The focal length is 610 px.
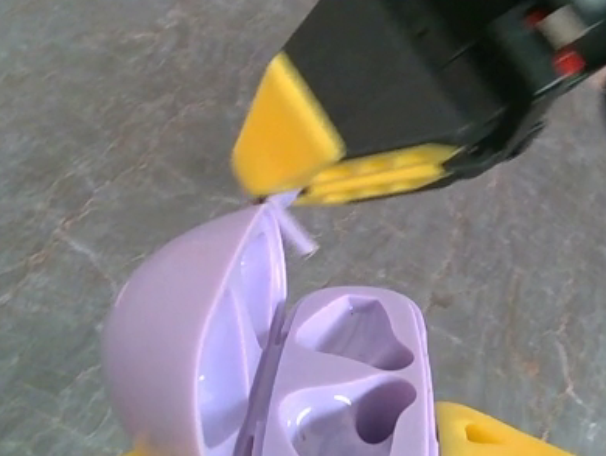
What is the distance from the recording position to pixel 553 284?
15.59 inches

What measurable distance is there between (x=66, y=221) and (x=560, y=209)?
1.112ft

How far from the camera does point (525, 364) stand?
1.143ft

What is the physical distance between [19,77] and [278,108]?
23.1cm

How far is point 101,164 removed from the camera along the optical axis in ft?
1.071

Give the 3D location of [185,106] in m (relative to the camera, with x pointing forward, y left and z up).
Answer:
(0.372, 0.070, 0.073)

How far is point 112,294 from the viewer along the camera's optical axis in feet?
0.941

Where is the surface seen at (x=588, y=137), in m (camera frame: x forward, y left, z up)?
(0.522, -0.252, 0.080)

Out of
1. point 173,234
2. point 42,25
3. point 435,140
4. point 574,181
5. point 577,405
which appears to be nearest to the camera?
point 435,140

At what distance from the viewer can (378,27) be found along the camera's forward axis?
16.6 cm

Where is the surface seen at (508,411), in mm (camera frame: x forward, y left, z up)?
(325, -111, -99)

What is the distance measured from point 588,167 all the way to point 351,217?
0.248 m

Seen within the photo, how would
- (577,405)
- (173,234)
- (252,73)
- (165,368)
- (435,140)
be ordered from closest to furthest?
1. (165,368)
2. (435,140)
3. (173,234)
4. (577,405)
5. (252,73)

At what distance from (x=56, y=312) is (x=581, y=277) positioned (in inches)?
12.95

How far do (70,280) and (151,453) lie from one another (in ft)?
0.781

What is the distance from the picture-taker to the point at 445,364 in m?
0.328

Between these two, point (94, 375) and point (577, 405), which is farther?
point (577, 405)

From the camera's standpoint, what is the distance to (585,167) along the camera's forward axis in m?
0.493

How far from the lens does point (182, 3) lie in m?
0.429

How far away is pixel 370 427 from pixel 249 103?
0.335m

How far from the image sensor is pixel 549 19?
0.151 meters

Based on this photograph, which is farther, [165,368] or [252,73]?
[252,73]

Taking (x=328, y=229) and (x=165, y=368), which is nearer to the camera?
(x=165, y=368)
